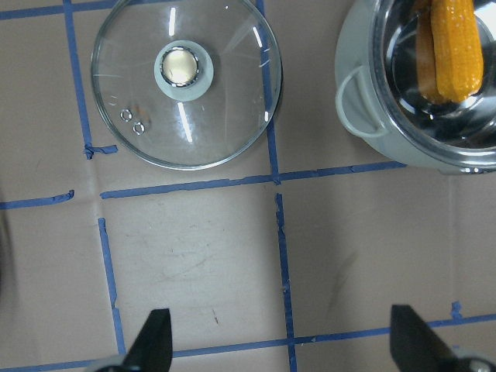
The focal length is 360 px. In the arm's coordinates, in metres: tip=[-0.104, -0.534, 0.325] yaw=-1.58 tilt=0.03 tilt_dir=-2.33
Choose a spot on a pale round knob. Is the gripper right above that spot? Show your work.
Pale round knob: at (180, 62)
Where the gripper would land: (253, 199)
Offset right in the image ≈ -0.082 m
Offset up in the image ≈ 0.166 m
Image right, in the arm's axes = (cos(yaw), sin(yaw)) = (cos(-1.58), sin(-1.58)) = (-0.009, -1.000)
Image up, in the arm's axes = (-sin(yaw), cos(yaw)) = (1.000, -0.009)
Move = offset right * image right + offset up * image up = -0.082 * (-0.009, -1.000) + 0.166 * (1.000, -0.009) = (0.167, 0.081) m
Goal = tip + move = (-0.104, -0.534) + (0.167, 0.081) = (0.063, -0.453) m
Distance to move = sqrt(0.167^2 + 0.081^2) = 0.186 m
Lined up (within 0.02 m)? 0.186 >= 0.02, so no
